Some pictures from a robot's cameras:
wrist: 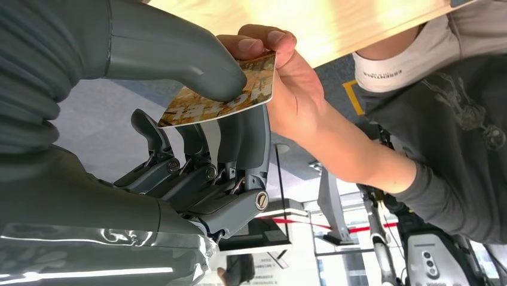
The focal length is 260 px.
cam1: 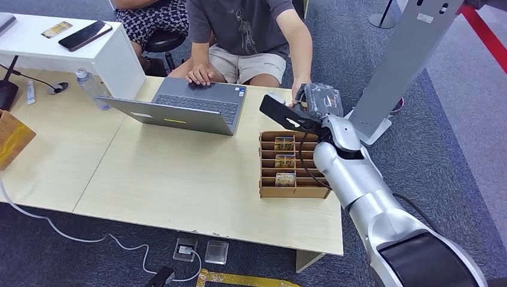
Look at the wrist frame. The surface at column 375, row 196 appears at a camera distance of 7.1 ft.
